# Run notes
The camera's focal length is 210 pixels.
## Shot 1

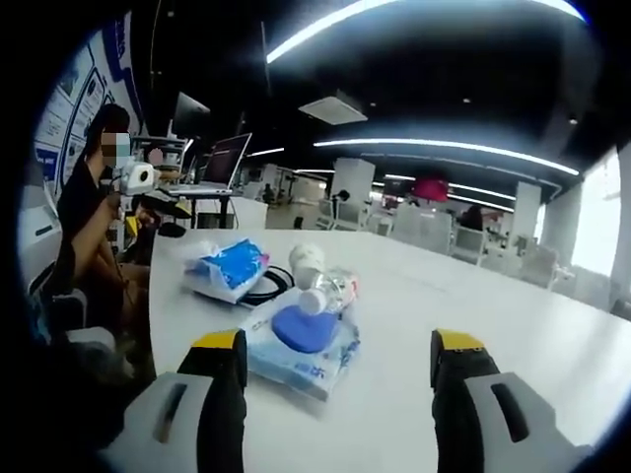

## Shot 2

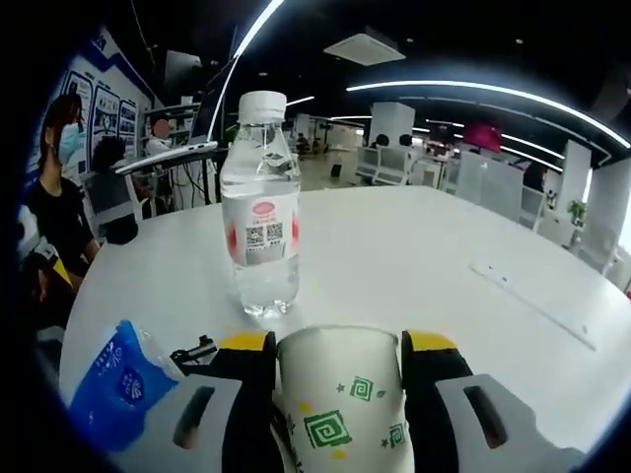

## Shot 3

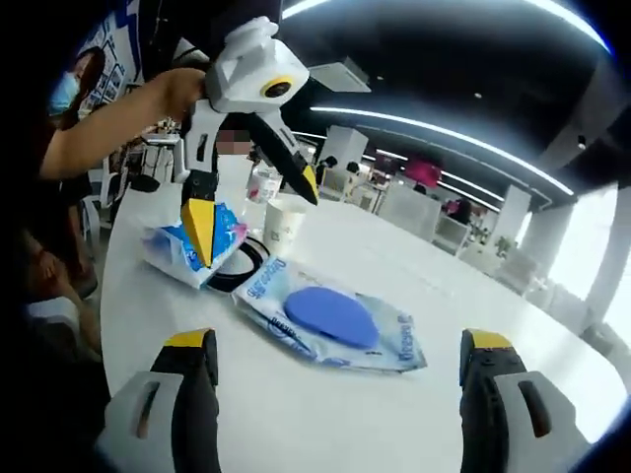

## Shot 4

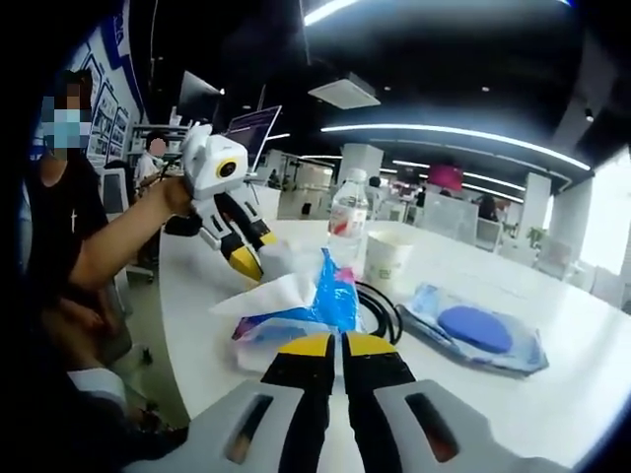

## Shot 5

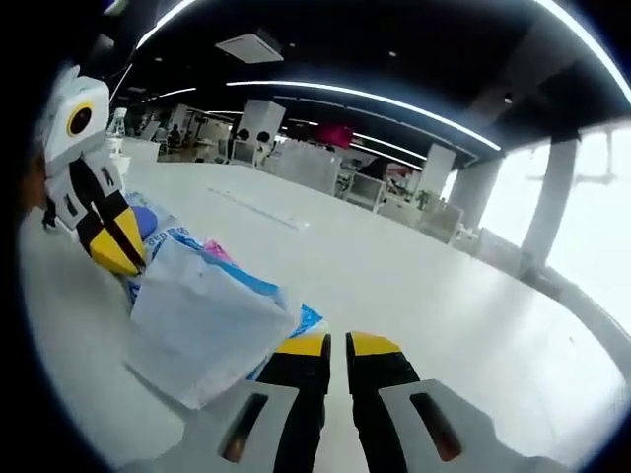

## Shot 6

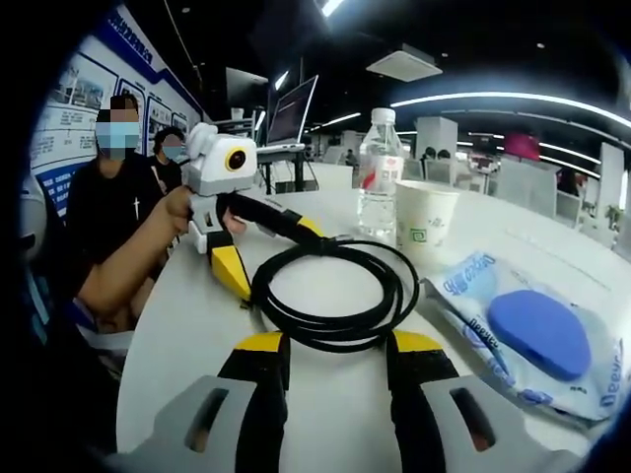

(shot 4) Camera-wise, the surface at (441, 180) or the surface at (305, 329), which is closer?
The surface at (305, 329) is the nearer one.

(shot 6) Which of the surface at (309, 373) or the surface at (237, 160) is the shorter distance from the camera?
It's the surface at (309, 373).

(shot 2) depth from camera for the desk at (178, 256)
Depth: 23.4cm.

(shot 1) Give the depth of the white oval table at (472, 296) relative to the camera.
Roughly 47.3cm from the viewpoint.

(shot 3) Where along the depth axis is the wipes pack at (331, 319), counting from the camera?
Roughly 22.6cm from the viewpoint.

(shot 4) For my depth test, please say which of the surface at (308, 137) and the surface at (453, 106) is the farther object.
The surface at (308, 137) is further.

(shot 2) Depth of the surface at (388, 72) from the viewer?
Roughly 291.2cm from the viewpoint.

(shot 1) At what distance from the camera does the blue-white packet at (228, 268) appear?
Its depth is about 26.5cm.

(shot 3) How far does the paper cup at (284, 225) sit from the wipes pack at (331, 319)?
Looks like 17.1cm.

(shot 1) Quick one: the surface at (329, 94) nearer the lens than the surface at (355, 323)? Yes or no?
no

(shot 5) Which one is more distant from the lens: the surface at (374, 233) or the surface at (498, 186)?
The surface at (498, 186) sits farther back.

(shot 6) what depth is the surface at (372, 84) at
Maybe 358.8cm.

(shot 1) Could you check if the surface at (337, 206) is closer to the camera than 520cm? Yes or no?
yes

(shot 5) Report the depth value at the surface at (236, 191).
That's 53.1cm.

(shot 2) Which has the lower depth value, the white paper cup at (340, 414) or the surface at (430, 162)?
I'd say the white paper cup at (340, 414).

